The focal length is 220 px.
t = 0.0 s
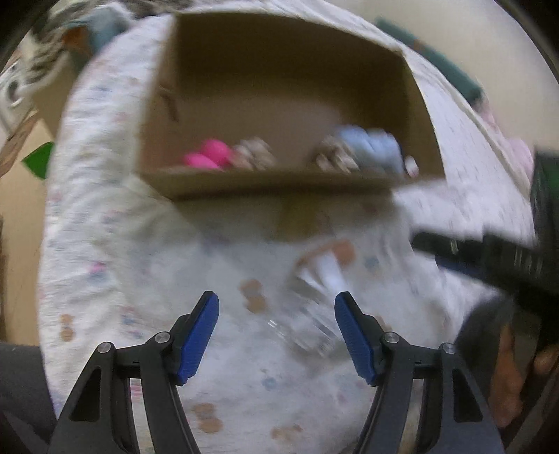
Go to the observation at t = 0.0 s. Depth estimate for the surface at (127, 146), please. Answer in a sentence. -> The surface at (127, 146) sits 20.2 cm from the camera.
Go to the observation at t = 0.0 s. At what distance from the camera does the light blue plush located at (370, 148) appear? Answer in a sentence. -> From the lens, the light blue plush located at (370, 148) is about 18.6 cm away.
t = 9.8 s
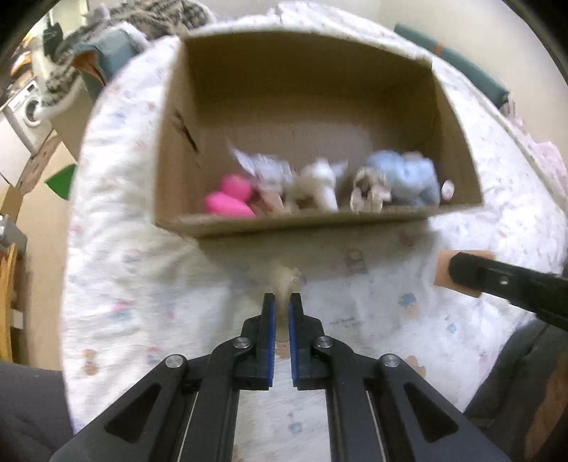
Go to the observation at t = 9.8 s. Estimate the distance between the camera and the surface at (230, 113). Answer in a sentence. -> Along the camera's viewing axis, the surface at (230, 113) is 23.4 cm out.
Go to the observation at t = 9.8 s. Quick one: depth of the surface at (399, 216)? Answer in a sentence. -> The estimated depth of the surface at (399, 216) from the camera is 19.7 cm.
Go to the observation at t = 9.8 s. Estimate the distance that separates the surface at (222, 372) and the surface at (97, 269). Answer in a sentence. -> distance from the surface at (222, 372) to the surface at (97, 269) is roughly 19.9 cm
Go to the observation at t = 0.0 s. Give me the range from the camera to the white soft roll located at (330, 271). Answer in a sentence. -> Seen from the camera, the white soft roll located at (330, 271) lies at a depth of 17.1 cm.
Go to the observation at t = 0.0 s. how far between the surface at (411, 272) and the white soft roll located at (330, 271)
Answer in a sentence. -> The distance separating the surface at (411, 272) and the white soft roll located at (330, 271) is roughly 11.3 cm.
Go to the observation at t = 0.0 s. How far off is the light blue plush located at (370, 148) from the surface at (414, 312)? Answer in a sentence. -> The real-world distance between the surface at (414, 312) and the light blue plush located at (370, 148) is approximately 17.2 cm.
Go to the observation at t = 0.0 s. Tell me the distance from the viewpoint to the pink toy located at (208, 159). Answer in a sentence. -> Relative to the camera, the pink toy located at (208, 159) sits at a depth of 18.0 cm.
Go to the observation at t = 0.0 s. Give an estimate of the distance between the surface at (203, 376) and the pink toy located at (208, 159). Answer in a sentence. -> In the real scene, the surface at (203, 376) and the pink toy located at (208, 159) are separated by 18.5 cm, point to point.
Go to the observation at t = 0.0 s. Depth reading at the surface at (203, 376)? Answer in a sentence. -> Looking through the camera, the surface at (203, 376) is about 13.6 cm away.
